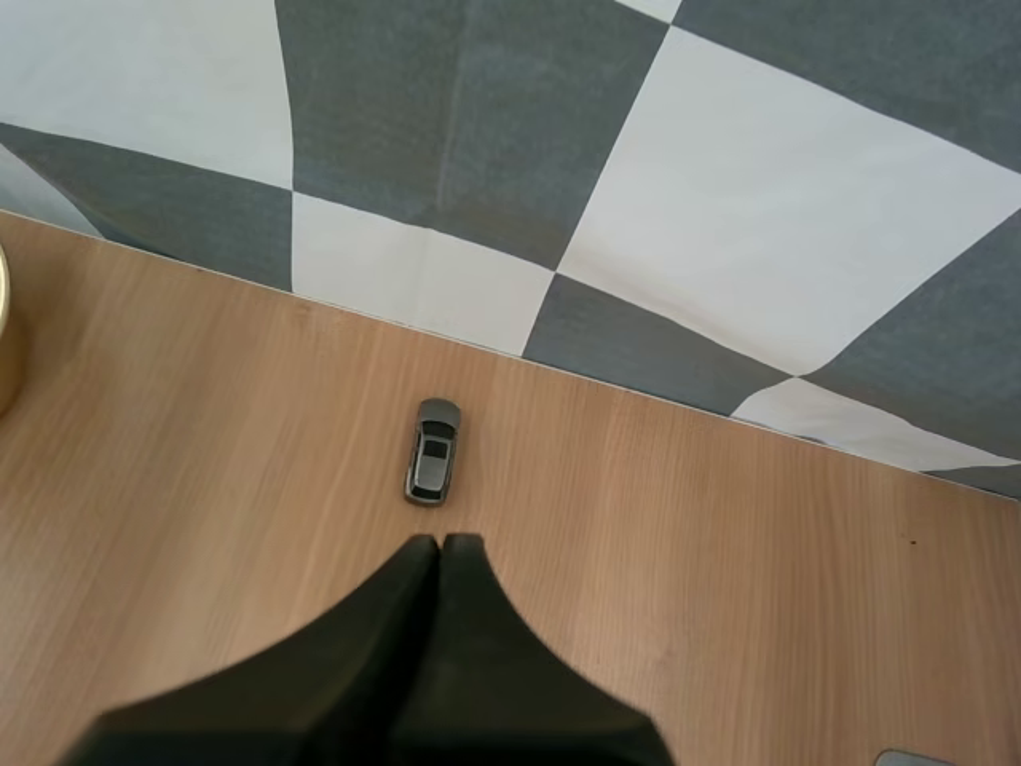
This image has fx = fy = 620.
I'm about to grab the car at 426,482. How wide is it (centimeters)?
2.4 centimeters
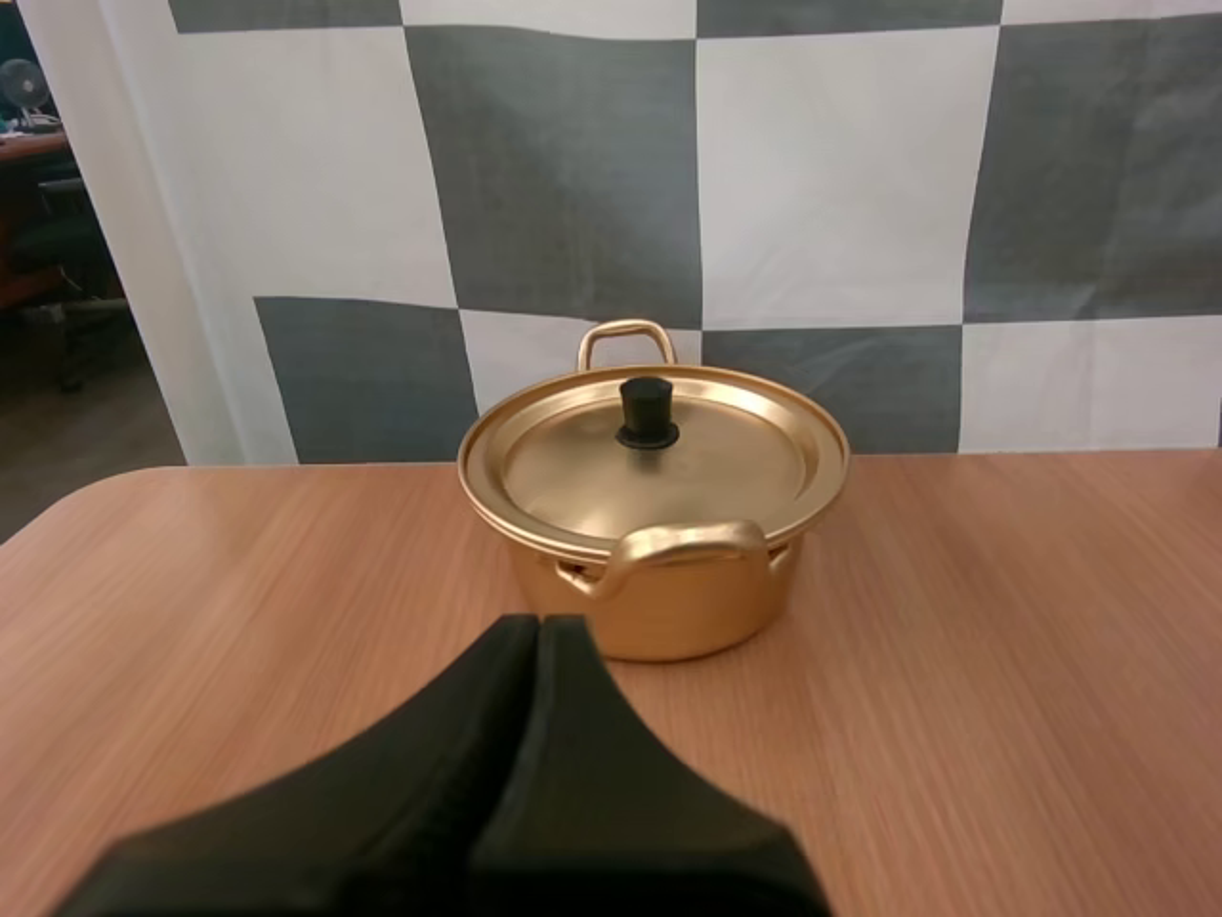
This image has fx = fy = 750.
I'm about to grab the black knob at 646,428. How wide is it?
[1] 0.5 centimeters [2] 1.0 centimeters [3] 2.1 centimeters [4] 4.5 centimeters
3
